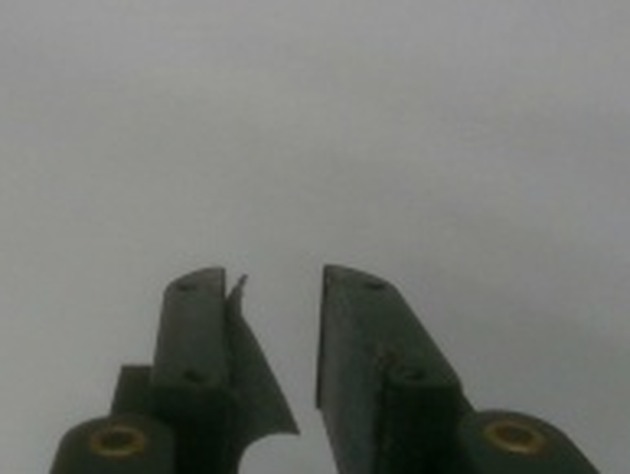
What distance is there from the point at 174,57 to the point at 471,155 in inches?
3.43

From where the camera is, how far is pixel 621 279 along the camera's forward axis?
6.96 inches

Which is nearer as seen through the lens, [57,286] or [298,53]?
[57,286]

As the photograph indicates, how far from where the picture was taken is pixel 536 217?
0.604ft

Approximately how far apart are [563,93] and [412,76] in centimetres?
3.9

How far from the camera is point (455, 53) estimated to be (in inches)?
8.07

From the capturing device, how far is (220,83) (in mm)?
201

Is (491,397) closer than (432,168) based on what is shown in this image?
Yes

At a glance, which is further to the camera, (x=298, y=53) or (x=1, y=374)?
(x=298, y=53)

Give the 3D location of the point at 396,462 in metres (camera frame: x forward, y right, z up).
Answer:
(0.076, 0.008, -0.024)

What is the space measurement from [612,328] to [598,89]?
6.5 centimetres

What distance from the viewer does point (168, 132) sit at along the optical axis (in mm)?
194

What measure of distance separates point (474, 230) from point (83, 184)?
0.335ft

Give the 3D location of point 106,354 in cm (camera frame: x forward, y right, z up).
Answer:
(16.7, -5.1, -2.9)

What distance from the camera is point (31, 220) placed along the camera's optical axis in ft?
0.60

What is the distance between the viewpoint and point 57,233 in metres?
0.18

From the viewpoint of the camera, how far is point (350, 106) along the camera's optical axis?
0.20m

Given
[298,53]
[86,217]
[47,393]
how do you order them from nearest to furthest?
1. [47,393]
2. [86,217]
3. [298,53]

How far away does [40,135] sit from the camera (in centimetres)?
19.4

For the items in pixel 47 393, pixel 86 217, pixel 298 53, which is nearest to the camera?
pixel 47 393

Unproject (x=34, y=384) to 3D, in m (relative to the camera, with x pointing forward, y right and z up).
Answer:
(0.163, -0.068, -0.036)

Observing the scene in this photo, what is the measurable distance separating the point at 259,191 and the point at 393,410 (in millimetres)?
118

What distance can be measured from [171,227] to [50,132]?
0.05 metres
